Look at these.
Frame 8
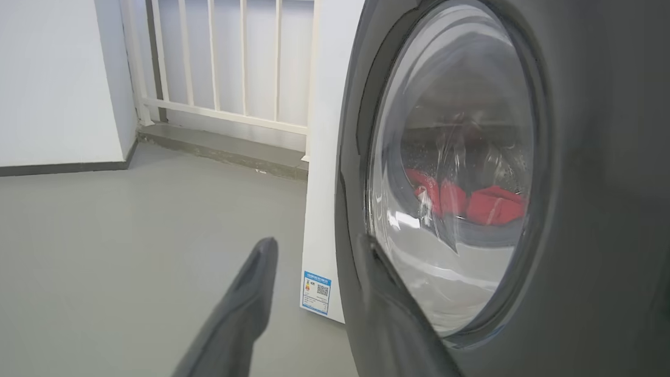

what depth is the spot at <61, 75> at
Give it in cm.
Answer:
118 cm
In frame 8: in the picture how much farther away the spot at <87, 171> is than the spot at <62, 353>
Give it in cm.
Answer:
80 cm
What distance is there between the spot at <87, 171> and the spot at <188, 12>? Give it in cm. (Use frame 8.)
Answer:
88 cm
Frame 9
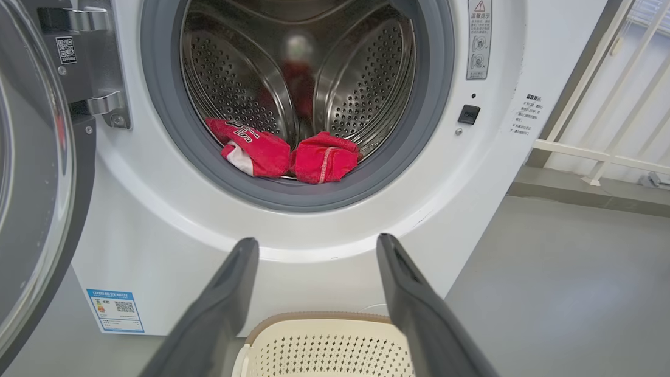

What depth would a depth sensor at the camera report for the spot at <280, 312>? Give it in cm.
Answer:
47 cm
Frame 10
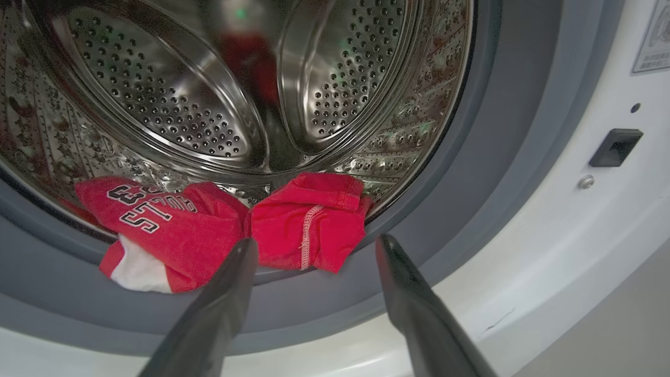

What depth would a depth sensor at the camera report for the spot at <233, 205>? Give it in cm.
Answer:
25 cm
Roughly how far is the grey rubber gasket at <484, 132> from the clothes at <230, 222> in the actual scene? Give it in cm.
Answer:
18 cm
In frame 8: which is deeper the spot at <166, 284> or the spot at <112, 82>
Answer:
the spot at <112, 82>
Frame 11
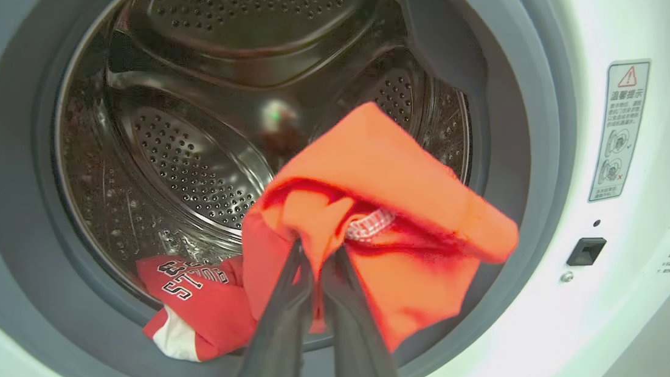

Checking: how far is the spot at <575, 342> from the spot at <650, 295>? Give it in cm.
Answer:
6 cm
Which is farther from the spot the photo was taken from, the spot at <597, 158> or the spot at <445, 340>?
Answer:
the spot at <445, 340>
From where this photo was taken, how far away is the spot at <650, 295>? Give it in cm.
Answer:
20 cm
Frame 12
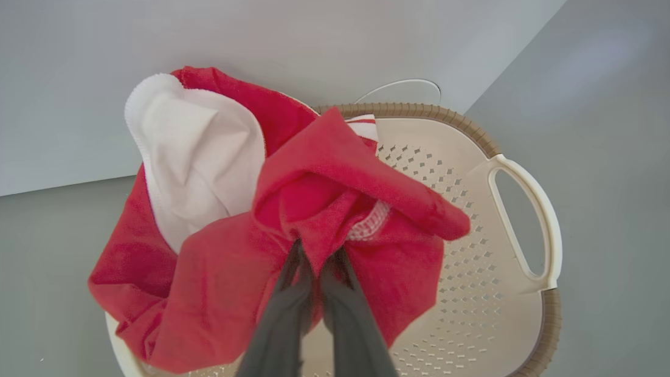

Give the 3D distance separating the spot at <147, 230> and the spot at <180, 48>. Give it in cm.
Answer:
11 cm
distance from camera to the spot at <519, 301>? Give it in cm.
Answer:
22 cm
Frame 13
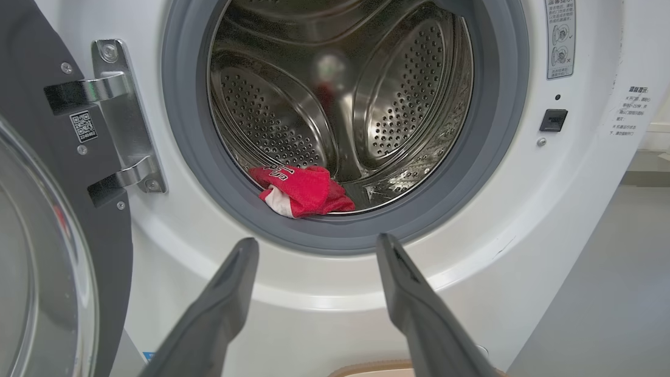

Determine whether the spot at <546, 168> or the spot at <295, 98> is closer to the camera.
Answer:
the spot at <546, 168>
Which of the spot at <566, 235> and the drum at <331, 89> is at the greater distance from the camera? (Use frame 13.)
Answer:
the drum at <331, 89>
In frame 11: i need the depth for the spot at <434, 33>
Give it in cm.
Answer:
14 cm
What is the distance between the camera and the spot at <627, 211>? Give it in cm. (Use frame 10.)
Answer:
17 cm
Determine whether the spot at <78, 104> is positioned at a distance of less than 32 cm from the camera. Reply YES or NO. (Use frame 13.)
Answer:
YES
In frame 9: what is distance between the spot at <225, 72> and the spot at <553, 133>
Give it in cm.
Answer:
145 cm
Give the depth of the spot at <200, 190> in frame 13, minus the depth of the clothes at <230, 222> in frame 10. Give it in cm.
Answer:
7 cm
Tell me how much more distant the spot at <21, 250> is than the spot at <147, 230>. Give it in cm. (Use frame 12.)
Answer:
12 cm
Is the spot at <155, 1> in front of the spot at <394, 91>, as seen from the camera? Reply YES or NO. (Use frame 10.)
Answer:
YES
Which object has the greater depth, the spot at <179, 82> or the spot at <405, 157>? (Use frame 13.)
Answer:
the spot at <405, 157>
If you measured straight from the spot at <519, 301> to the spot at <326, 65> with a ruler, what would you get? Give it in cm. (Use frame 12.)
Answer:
23 cm
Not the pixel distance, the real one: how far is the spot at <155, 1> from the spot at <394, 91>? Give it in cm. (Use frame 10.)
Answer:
32 cm
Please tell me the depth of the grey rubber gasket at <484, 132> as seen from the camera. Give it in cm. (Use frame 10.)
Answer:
16 cm
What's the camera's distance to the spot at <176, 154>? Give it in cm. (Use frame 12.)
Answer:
16 cm
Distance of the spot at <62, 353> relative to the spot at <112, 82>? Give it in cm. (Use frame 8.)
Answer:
122 cm
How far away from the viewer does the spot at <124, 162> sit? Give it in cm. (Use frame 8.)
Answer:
140 cm
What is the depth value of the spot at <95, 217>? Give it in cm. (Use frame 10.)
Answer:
21 cm
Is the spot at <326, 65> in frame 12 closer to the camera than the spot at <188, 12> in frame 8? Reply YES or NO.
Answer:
YES
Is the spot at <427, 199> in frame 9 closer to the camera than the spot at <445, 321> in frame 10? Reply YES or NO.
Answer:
NO
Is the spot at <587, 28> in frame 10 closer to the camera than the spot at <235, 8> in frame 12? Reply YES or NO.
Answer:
YES
